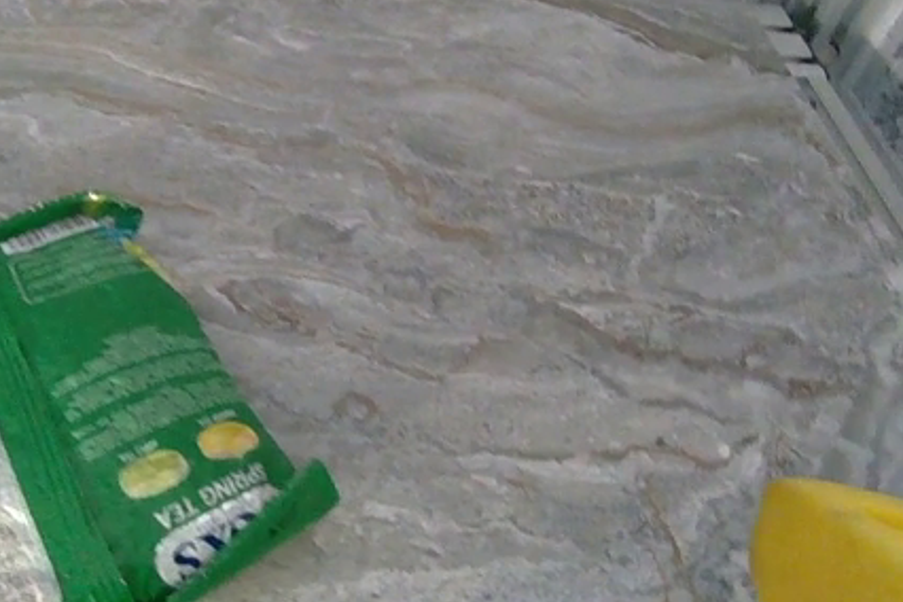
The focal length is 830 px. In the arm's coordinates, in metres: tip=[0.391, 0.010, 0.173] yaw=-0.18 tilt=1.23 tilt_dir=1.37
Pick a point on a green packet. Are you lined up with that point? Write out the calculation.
Green packet: pixel (41, 386)
Going straight down, the gripper lands: below the picture
Offset right in the picture ≈ -0.080 m
Offset up in the picture ≈ 0.093 m
Picture right, in the arm's axes = (cos(yaw), sin(yaw)) = (cos(-0.18), sin(-0.18)) = (0.984, -0.179)
Picture up, in the arm's axes = (-sin(yaw), cos(yaw)) = (0.179, 0.984)
Move = offset right · picture right + offset up · picture up = -0.080 · (0.984, -0.179) + 0.093 · (0.179, 0.984) = (-0.062, 0.106) m
Goal = tip + move = (0.391, 0.010) + (-0.062, 0.106) = (0.329, 0.116) m
Length of the move = √((-0.062)² + 0.106²) = 0.123 m
Lined up (within 0.02 m)? 0.123 ≥ 0.02, so no
